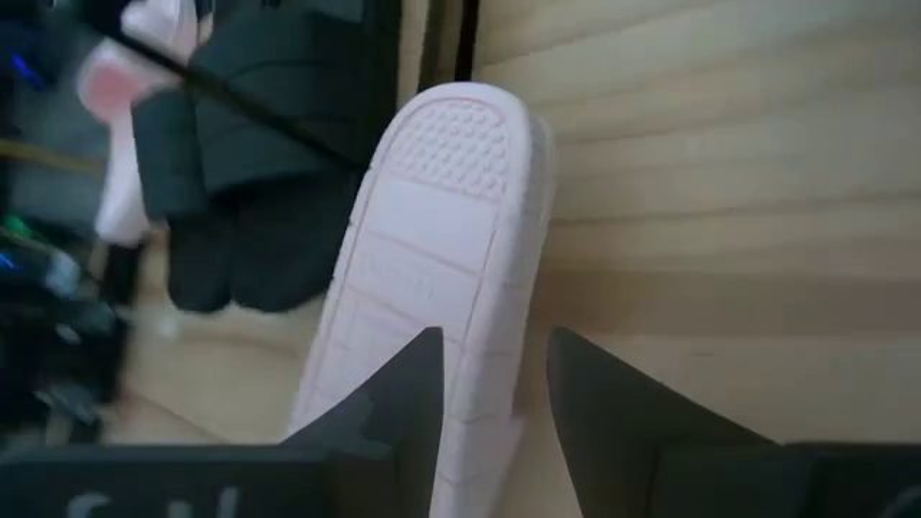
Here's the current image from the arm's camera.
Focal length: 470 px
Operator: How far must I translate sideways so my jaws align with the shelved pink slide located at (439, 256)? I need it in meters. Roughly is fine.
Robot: Best guess: 0.02 meters left.
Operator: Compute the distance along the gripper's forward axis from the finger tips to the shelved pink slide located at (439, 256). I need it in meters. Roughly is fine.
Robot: Roughly 0.07 meters ahead of the tips.
